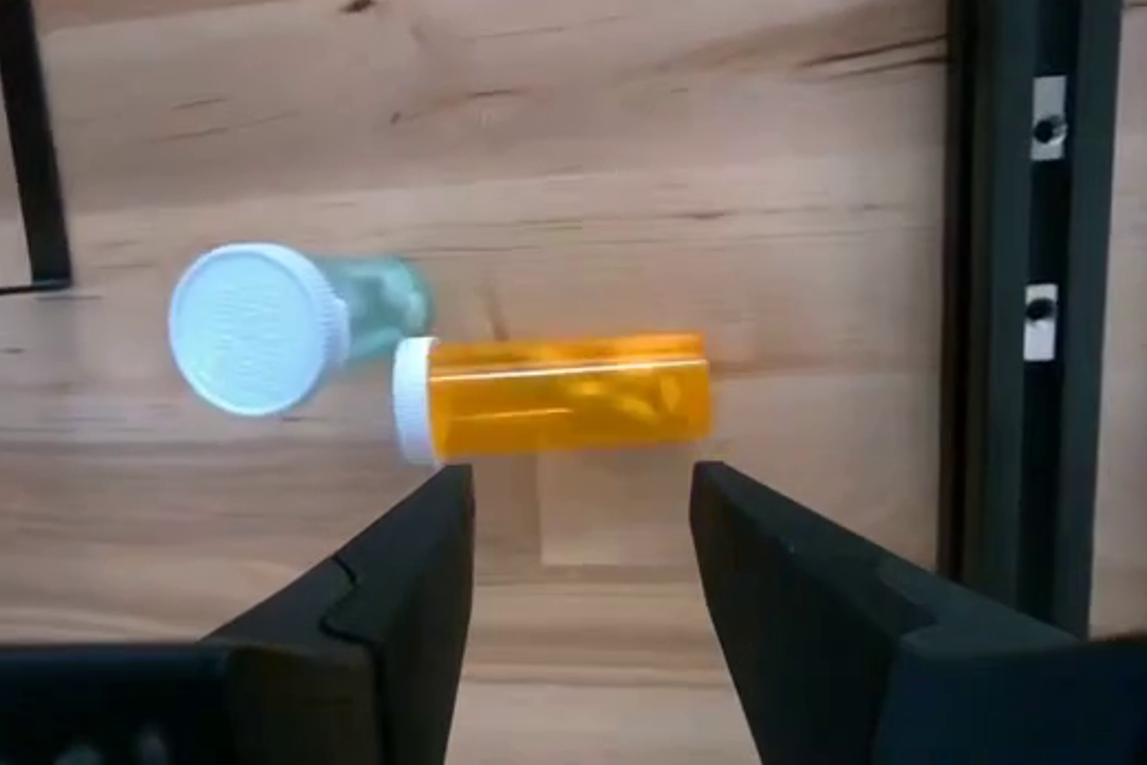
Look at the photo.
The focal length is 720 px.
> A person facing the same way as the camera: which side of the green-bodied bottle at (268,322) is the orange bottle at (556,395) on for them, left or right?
Right
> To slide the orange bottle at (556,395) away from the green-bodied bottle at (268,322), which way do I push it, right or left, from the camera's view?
Right
